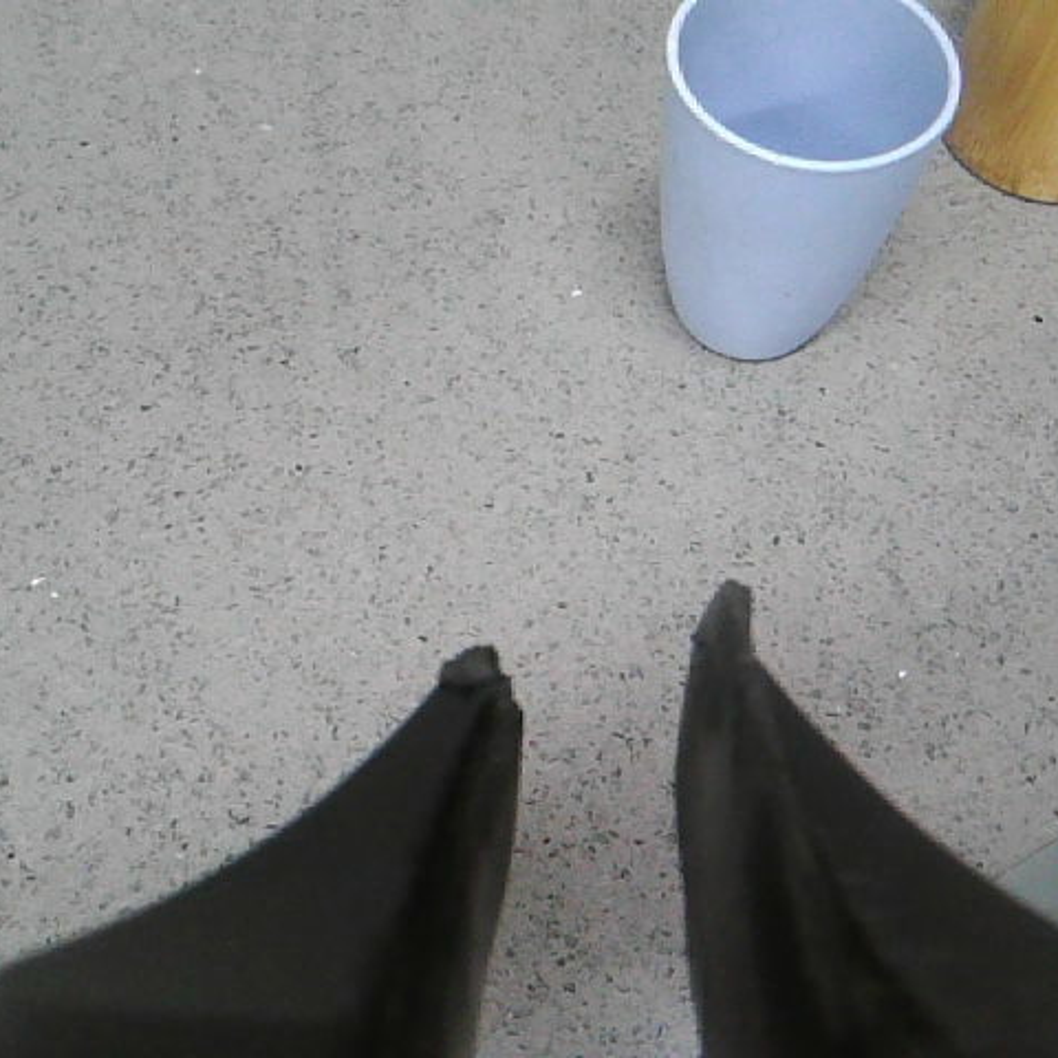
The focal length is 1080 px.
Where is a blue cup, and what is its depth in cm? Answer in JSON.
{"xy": [807, 111], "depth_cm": 33.9}
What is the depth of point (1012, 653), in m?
0.326
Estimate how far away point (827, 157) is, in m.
0.347
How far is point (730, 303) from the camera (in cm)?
33.5
